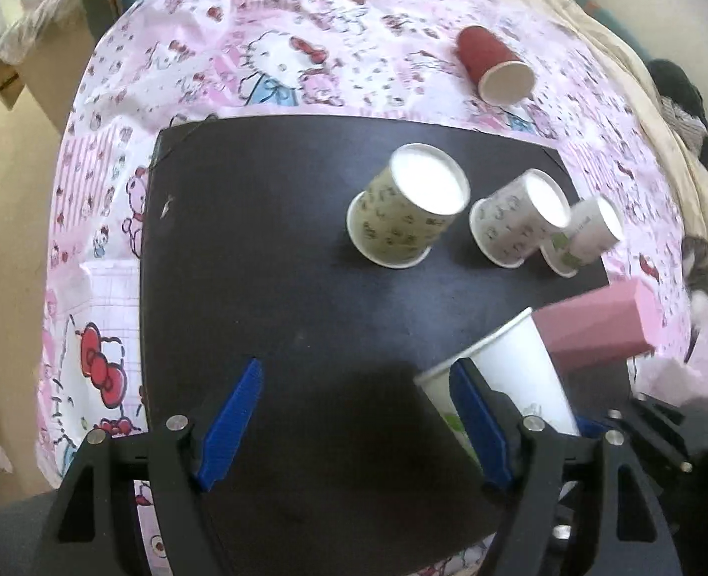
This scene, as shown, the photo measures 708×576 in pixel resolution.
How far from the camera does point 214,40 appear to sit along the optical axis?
0.26 metres

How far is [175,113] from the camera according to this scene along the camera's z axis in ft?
0.71

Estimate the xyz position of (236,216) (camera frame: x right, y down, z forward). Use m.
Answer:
(-0.088, -0.052, 0.212)

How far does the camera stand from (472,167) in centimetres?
28.6

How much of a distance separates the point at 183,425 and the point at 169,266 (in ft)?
0.52

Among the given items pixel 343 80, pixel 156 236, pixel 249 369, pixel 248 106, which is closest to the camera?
pixel 249 369

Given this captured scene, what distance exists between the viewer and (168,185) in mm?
204

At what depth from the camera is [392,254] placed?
21.4 centimetres

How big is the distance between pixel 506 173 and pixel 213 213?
0.985 feet

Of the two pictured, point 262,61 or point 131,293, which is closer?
point 131,293

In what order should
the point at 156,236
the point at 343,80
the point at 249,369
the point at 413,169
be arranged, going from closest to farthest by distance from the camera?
the point at 249,369 → the point at 413,169 → the point at 156,236 → the point at 343,80

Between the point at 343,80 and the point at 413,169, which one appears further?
the point at 343,80

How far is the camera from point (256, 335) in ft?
0.64

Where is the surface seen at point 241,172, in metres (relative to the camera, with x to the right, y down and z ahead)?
(-0.090, -0.091, 0.222)

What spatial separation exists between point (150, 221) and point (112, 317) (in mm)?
78

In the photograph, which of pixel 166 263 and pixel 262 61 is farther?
pixel 262 61

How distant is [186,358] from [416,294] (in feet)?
0.56

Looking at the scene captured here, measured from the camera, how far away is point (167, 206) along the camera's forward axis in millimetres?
200

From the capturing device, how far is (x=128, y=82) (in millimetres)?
204

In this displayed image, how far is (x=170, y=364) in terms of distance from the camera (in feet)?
0.57

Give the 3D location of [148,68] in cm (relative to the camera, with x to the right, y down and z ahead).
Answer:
(-22.8, -24.0, 21.4)

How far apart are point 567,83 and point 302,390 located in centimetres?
71.1

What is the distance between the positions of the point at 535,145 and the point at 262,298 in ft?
1.27
